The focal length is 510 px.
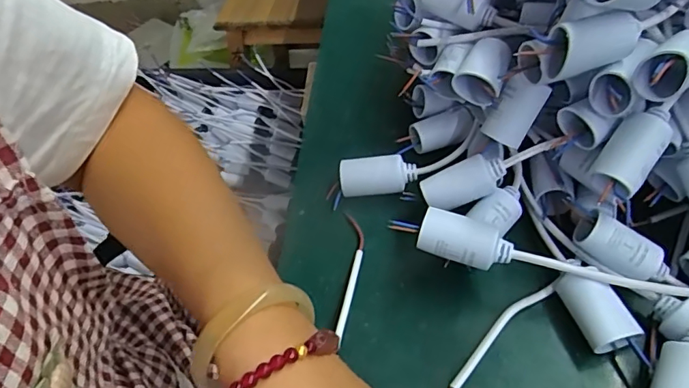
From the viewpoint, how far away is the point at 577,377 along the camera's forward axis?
278 mm

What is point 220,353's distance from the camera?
0.208 metres

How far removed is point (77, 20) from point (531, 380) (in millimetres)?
311

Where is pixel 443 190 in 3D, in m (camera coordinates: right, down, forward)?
(0.063, -0.002, 0.326)

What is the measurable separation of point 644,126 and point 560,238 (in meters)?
0.081

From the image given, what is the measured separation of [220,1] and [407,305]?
1.499 meters

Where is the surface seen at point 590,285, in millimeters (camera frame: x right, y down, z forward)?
(136, 51, 283)

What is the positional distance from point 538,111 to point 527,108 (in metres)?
0.010

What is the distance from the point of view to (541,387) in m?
0.276

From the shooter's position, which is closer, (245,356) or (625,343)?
(245,356)

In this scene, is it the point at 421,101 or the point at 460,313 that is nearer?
the point at 460,313

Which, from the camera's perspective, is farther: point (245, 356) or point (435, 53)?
point (435, 53)

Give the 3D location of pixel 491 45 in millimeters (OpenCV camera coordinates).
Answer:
(97, -98, 337)

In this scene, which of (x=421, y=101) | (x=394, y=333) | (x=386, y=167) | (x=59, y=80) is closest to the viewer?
(x=59, y=80)

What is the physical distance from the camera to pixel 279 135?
2.957ft

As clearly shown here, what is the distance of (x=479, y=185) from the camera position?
1.058 ft

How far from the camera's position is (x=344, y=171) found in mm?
358

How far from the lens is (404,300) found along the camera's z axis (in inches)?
12.39

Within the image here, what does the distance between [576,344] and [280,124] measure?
2.331 feet

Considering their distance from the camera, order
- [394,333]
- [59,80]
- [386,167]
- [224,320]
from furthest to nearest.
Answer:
[386,167]
[394,333]
[59,80]
[224,320]

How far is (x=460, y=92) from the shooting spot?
0.326 metres

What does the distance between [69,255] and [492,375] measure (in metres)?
0.225

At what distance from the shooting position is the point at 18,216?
19.6cm
